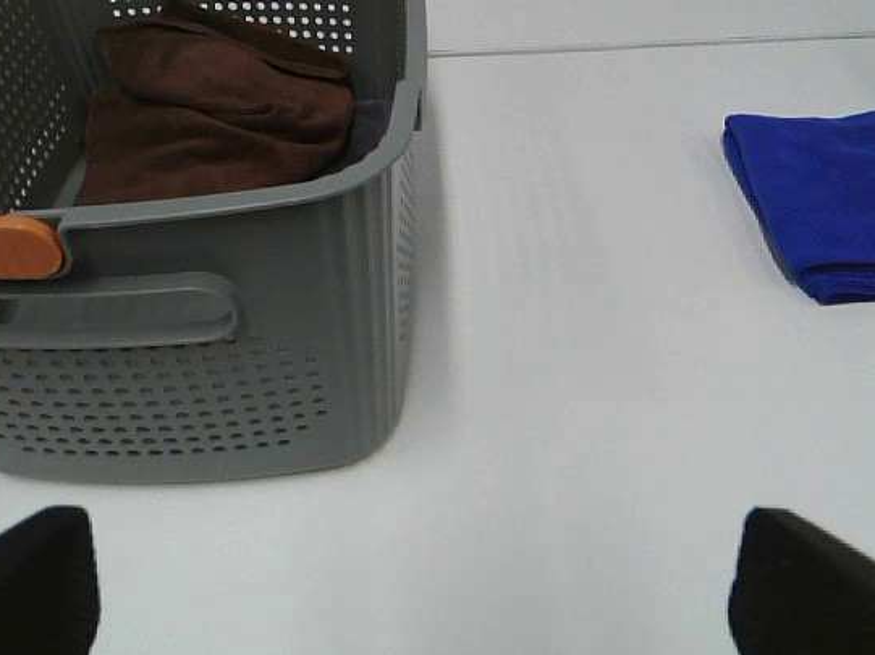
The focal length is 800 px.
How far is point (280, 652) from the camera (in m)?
0.349
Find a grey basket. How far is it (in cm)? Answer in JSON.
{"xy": [180, 340], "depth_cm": 30.2}
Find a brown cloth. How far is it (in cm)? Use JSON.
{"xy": [212, 105], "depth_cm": 51.5}
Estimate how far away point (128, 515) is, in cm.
39.4
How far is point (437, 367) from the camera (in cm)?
44.4
